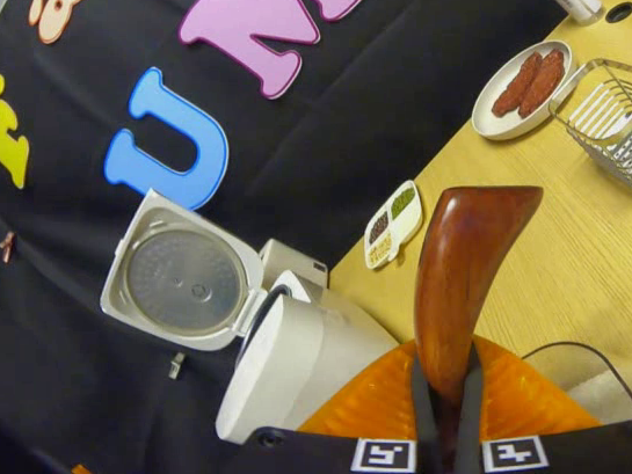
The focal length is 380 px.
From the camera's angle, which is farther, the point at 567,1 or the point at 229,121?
the point at 229,121

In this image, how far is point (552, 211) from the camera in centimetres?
32.3

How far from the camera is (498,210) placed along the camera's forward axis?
7.9 centimetres

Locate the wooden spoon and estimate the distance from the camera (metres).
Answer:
(459,272), 0.087 metres

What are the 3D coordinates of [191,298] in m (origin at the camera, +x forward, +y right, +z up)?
(0.580, -0.210, -0.117)

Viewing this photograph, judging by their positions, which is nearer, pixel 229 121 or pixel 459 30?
pixel 459 30

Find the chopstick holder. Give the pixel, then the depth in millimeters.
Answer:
(629,126), 176 millimeters

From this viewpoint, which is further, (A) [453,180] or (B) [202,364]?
(B) [202,364]

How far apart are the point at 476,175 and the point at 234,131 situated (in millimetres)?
529

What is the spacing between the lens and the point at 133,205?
89.3 cm

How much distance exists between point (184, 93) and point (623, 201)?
0.821 metres

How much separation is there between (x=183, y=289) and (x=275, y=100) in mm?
458

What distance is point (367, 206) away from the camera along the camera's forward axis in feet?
2.817

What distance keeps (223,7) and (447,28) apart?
47.6cm

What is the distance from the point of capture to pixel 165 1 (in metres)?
0.613

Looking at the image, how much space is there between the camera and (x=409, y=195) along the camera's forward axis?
25.44 inches

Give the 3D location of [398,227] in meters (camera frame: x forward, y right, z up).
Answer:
(0.622, 0.140, 0.017)

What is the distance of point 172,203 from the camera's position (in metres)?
0.525

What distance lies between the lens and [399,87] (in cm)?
68.3
